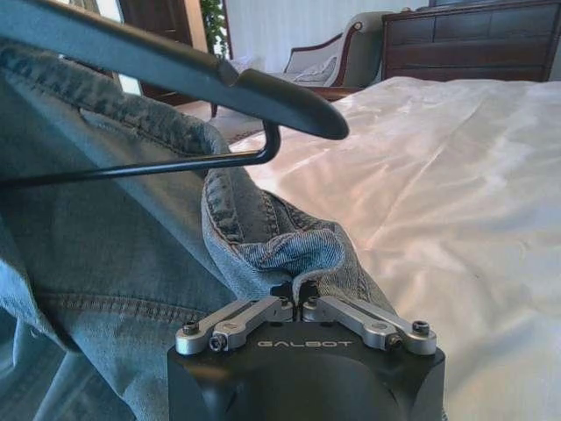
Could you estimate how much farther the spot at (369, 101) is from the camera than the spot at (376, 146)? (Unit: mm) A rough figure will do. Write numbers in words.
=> three hundred eighty-nine millimetres
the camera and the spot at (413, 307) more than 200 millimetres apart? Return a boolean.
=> true
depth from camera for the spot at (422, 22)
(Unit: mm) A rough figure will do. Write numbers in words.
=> two thousand five hundred thirty-nine millimetres
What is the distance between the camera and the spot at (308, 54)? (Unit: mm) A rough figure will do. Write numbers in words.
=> three thousand five hundred sixty-seven millimetres
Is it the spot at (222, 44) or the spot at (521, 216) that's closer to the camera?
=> the spot at (521, 216)
